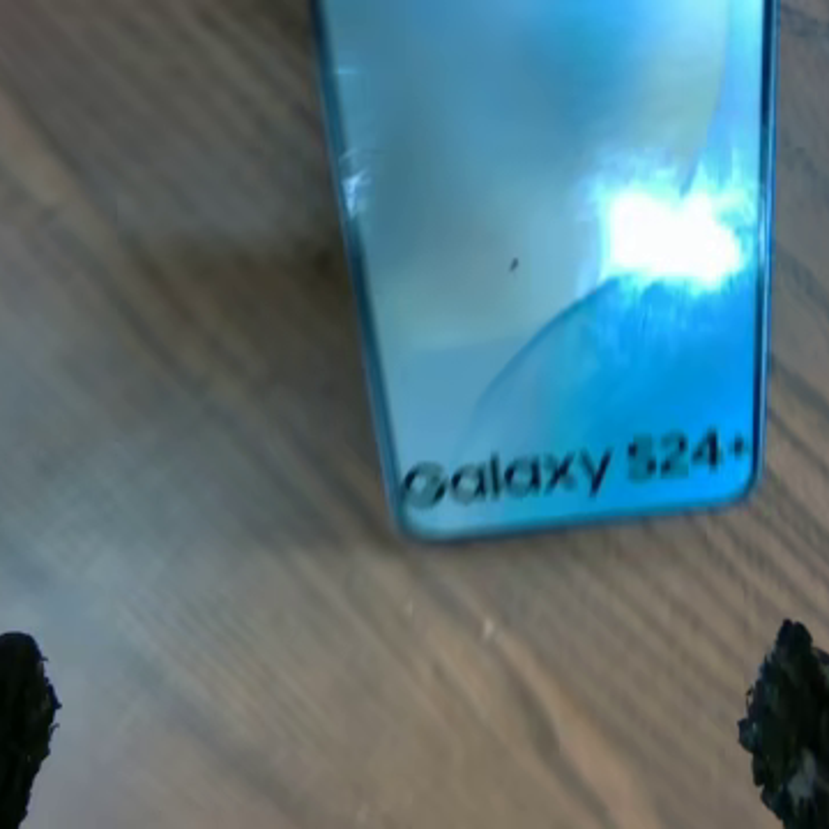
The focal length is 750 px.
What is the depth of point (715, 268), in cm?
13.7
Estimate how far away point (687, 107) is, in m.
0.127
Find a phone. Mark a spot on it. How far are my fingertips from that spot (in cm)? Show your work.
Where the fingertips would meet: pixel (406, 680), depth ≈ 9.5 cm
Phone: pixel (553, 125), depth ≈ 12.8 cm
Forward = object depth - fingertip depth = 12.8 - 9.5 = 3.3 cm
Right of the fingertips ≈ 2.5 cm
Down from the fingertips ≈ -8.4 cm
Straight-line distance = √(forward² + right² + down²) = √(3.3² + 2.5² + (-8.4)²) = 9.4 cm
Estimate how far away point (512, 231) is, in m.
0.135
